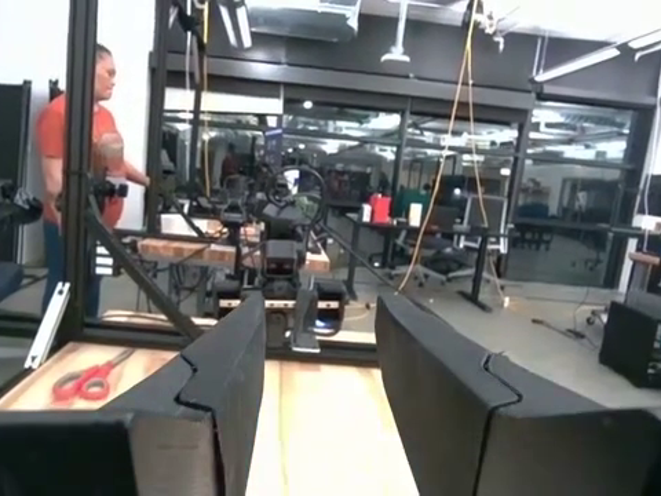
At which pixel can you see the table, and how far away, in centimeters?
(321,400), 68.0 centimeters

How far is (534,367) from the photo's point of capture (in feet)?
10.698

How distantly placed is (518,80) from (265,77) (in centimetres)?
264.3

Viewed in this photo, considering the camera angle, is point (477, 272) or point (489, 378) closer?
point (489, 378)

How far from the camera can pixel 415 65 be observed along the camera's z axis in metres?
4.760

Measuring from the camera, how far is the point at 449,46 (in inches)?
186.76

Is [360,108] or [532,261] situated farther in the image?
[532,261]

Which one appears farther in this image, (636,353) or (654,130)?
(654,130)

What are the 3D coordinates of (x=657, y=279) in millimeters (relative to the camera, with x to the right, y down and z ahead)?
(2461, 233, 3636)

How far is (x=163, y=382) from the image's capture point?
64 millimetres

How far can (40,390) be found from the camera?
582mm

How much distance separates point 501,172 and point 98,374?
16.496 feet

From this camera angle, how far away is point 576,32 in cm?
461.5

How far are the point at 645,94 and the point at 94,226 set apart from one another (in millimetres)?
5728

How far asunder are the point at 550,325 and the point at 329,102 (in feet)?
10.036

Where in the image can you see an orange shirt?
[54,130]

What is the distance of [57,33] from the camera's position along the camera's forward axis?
3.442 m

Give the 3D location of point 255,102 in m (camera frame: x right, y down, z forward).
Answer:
(-0.803, -1.544, 4.705)

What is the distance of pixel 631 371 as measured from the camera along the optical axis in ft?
10.688
